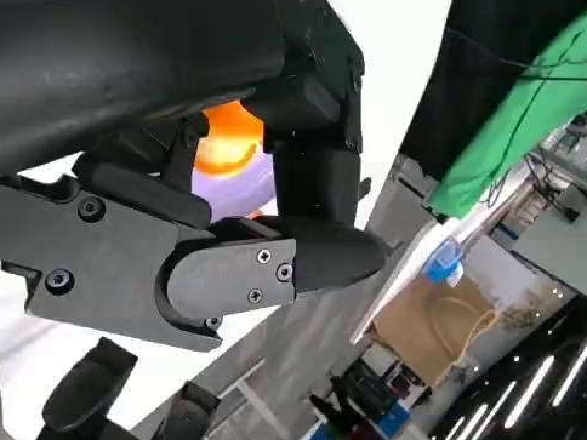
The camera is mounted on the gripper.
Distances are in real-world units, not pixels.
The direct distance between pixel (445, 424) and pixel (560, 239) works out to 5.06 metres.
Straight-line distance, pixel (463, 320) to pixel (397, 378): 4.56 metres.
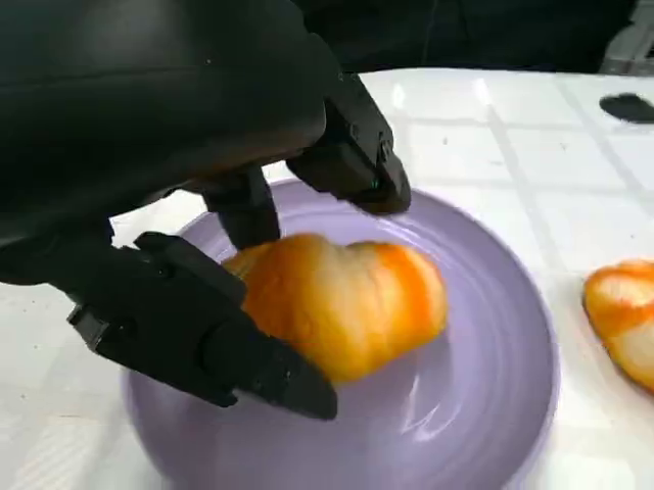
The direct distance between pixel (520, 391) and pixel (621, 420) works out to 0.05 metres.
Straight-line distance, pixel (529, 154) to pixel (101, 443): 0.35 metres.
